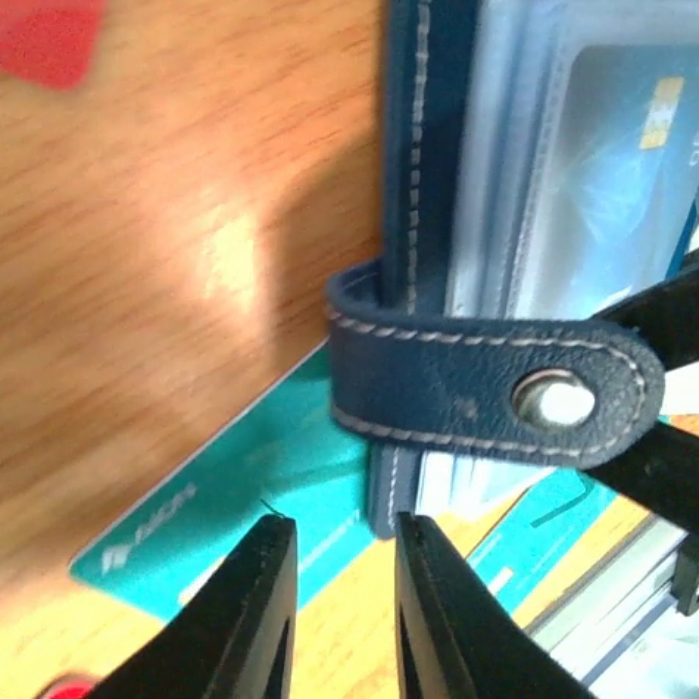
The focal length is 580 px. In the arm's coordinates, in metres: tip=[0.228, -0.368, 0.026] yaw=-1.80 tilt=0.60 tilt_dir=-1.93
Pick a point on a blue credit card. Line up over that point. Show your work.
Blue credit card: pixel (649, 109)
Going straight down, the gripper lands at: (302, 491)
Gap right in the image ≈ 0.058 m
Gap up in the image ≈ 0.063 m
Image right, in the arm's axes = (cos(yaw), sin(yaw)) = (cos(-1.80), sin(-1.80)) = (-0.227, -0.974)
Image up, in the arm's axes = (-sin(yaw), cos(yaw)) = (0.974, -0.227)
Move = gap right × image right + gap up × image up = 0.058 × (-0.227, -0.974) + 0.063 × (0.974, -0.227) = (0.048, -0.071) m
New position = tip + move = (0.228, -0.368) + (0.048, -0.071) = (0.276, -0.439) m
Distance to move = √(0.048² + (-0.071)²) = 0.086 m
Lined up before the move (within 0.02 m)? 0.086 ≥ 0.02, so no
